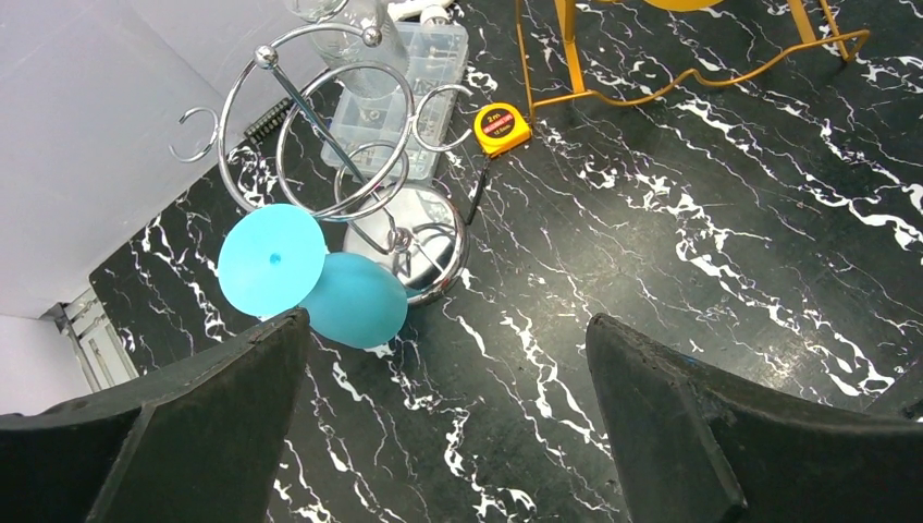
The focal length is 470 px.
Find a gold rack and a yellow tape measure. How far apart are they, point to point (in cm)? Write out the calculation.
Gold rack: pixel (860, 37), depth ≈ 50.3 cm
Yellow tape measure: pixel (501, 130), depth ≈ 54.5 cm
Difference in the image plane ≈ 39.5 cm
Depth difference = 54.5 − 50.3 = 4.2 cm
Distance = √(difference in the image plane² + depth difference²) = √(39.5² + 4.2²) = 39.7 cm
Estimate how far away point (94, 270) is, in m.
0.635
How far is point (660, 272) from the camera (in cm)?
48.5
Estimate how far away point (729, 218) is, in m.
0.486
